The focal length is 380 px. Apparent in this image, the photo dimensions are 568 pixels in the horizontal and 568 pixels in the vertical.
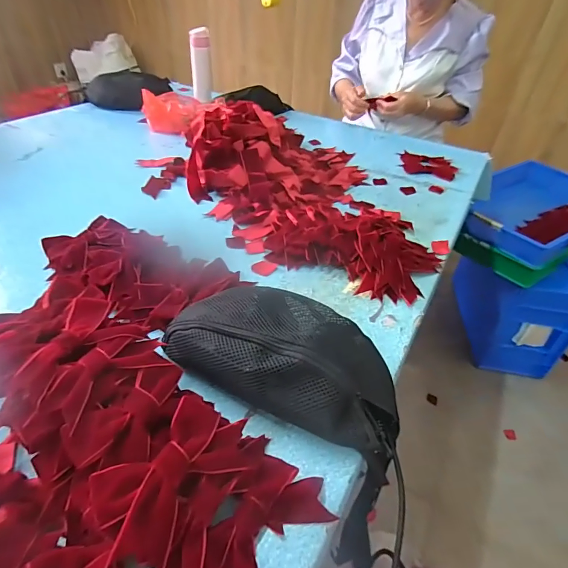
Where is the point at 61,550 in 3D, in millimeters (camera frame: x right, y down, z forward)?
(-161, 193, 273)

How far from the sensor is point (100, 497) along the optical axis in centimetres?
28.8

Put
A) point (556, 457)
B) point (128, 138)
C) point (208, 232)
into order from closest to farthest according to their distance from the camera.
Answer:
point (208, 232) < point (128, 138) < point (556, 457)

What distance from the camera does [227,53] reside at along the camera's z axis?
2.471m

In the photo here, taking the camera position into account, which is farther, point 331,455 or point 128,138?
point 128,138

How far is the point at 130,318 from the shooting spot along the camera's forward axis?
1.664 ft

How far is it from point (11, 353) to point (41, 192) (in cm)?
51.3

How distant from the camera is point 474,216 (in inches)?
46.19

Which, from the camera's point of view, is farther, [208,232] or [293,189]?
[293,189]

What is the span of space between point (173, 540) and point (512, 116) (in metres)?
2.363

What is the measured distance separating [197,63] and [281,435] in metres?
1.211

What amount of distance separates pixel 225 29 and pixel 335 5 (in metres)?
0.747

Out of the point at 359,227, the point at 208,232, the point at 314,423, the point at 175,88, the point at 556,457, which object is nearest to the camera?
the point at 314,423

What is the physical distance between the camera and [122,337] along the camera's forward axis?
0.388 metres

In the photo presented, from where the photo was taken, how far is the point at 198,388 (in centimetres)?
44.1

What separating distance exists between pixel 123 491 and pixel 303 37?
2463mm

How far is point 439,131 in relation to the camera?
52.03 inches

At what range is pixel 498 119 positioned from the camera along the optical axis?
200.5 cm

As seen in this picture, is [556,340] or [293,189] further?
[556,340]

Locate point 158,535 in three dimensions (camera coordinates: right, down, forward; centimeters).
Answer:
(-9.5, 19.1, 28.6)

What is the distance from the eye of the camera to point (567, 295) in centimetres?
112.5

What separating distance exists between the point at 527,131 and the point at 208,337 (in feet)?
7.353

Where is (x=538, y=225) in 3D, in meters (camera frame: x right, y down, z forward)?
(0.864, -0.199, 1.276)
